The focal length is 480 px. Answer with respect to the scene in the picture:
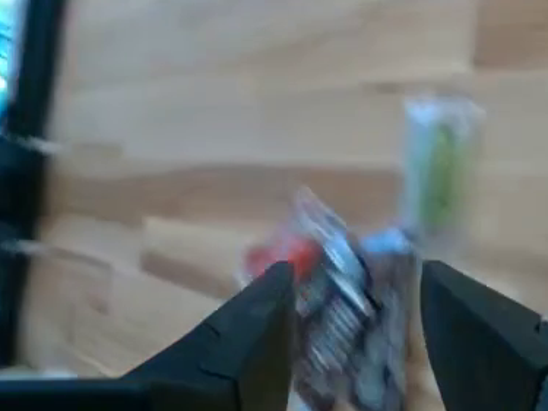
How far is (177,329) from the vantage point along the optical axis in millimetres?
333

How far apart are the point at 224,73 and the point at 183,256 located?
129mm

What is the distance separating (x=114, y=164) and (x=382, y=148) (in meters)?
0.27

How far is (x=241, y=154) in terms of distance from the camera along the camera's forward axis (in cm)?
30.4

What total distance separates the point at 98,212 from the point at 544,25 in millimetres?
375

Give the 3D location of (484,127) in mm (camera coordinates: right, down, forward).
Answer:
(90, -33, 193)

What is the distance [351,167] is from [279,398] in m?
0.17

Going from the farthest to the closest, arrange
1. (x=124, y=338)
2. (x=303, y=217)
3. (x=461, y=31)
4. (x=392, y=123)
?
1. (x=124, y=338)
2. (x=303, y=217)
3. (x=392, y=123)
4. (x=461, y=31)

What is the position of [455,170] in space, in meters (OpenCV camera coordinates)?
(0.079, -0.015, 0.200)

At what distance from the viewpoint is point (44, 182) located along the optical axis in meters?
0.53

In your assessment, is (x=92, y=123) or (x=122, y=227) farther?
(x=92, y=123)

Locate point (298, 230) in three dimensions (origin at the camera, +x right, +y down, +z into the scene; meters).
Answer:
(0.014, 0.014, 0.262)

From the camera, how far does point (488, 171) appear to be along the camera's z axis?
0.623 ft

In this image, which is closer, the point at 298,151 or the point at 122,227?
the point at 298,151

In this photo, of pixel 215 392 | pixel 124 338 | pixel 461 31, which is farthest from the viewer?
pixel 124 338

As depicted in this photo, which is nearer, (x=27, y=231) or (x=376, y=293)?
(x=376, y=293)

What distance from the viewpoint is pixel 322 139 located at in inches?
10.11

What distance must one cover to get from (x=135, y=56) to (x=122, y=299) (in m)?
0.20

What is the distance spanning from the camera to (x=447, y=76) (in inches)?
8.16

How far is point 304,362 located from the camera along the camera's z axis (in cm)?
23.5

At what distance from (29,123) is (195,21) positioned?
27.8cm

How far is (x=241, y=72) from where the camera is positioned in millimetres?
312

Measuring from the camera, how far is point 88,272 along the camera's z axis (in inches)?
17.18
